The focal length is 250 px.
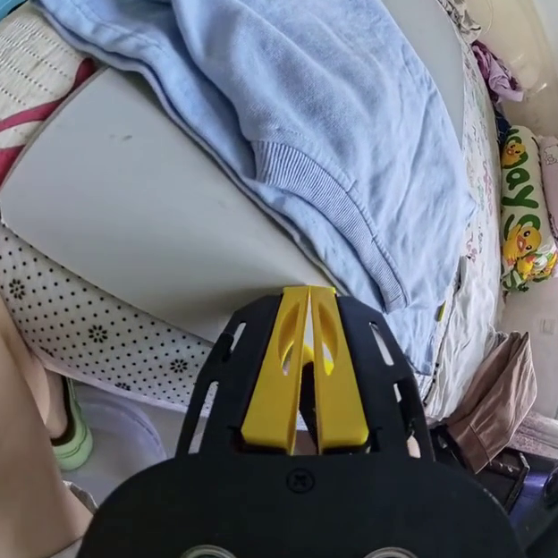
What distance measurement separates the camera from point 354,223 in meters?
0.200

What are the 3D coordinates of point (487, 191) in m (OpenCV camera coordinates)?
(0.763, -0.332, 0.689)

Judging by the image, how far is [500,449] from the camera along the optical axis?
0.497 metres

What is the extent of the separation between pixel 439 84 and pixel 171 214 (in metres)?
0.617

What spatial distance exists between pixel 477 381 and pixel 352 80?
32.37 inches

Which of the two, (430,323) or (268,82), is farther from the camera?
(430,323)

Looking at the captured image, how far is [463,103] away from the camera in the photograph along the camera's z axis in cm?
50.7

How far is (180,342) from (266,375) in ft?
0.291

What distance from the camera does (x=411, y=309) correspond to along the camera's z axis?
29.2cm

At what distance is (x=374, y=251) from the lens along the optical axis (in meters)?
0.224

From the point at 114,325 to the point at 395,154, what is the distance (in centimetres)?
24.8

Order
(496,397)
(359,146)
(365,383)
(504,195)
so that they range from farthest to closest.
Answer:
(504,195) > (496,397) > (359,146) > (365,383)

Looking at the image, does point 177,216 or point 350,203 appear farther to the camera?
point 350,203

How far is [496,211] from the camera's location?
882mm

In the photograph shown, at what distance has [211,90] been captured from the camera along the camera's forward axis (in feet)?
0.403

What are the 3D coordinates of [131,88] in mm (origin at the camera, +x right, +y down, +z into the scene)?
(-87, -107, 104)

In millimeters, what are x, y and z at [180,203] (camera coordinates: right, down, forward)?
(-56, -42, 132)

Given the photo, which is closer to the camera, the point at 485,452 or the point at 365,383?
the point at 365,383

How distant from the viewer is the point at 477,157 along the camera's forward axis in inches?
23.63

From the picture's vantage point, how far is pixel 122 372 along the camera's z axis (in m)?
0.134

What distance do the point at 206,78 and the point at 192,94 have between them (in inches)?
0.62

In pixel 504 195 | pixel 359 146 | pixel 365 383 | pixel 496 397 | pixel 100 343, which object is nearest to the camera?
pixel 365 383

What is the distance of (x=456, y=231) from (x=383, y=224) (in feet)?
0.651
